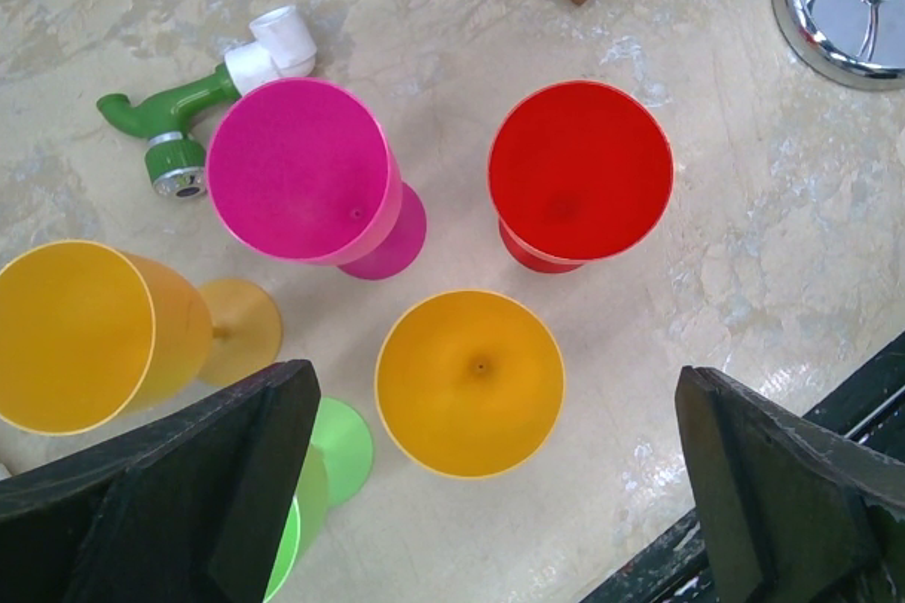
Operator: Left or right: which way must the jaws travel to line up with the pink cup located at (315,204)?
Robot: left
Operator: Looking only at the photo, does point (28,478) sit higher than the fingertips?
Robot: no
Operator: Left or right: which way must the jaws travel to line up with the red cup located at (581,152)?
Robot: right
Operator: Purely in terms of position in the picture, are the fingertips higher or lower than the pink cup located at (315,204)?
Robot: lower
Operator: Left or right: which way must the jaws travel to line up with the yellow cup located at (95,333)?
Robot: left
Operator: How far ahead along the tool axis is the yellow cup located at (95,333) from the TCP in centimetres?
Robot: 11.8 centimeters
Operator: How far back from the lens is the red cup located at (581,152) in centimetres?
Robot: 34.6 centimeters
